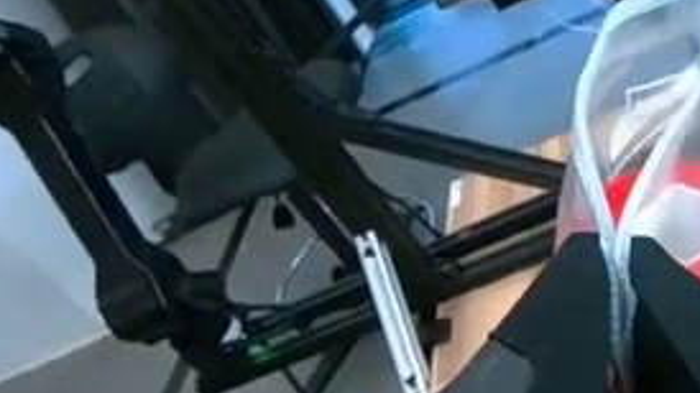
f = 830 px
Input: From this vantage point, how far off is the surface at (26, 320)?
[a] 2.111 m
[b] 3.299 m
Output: [b]
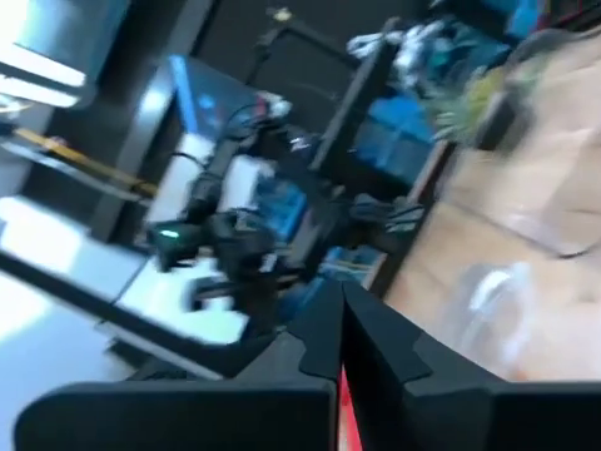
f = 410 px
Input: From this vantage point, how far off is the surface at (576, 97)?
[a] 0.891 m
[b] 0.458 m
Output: [b]
